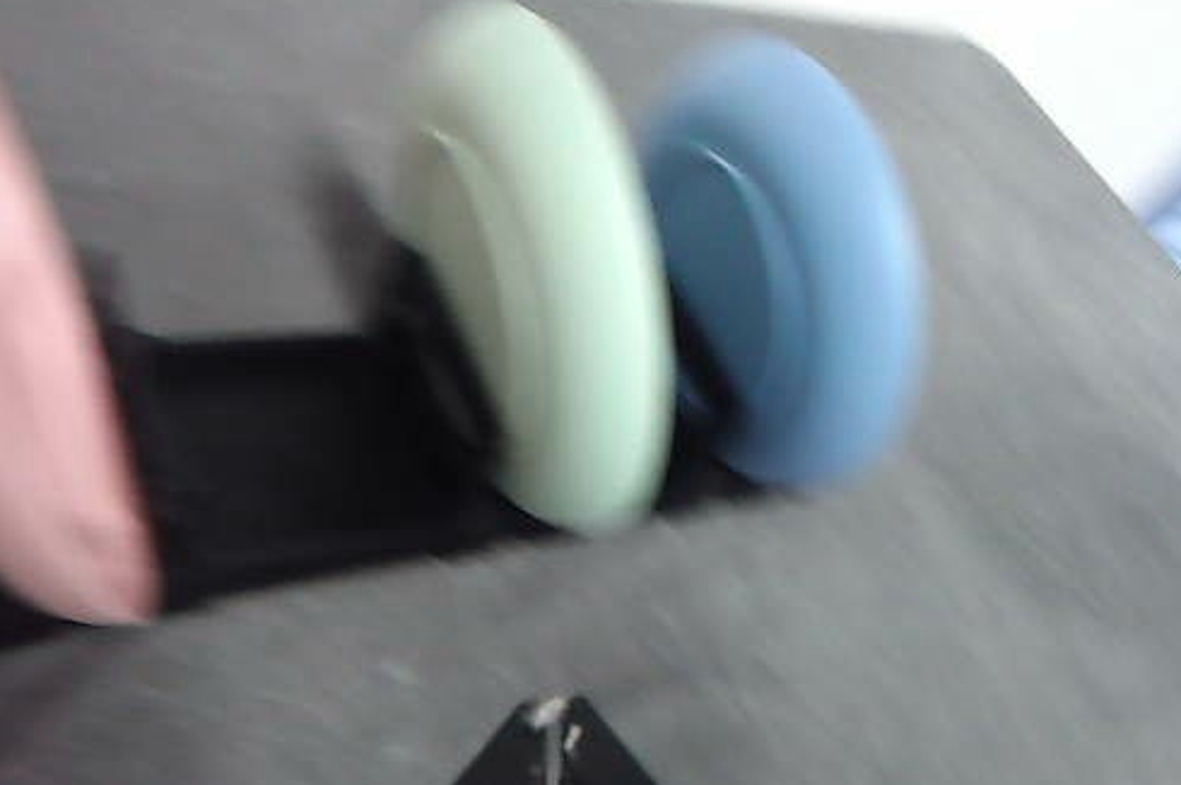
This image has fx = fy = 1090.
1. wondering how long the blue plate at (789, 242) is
0.18 m
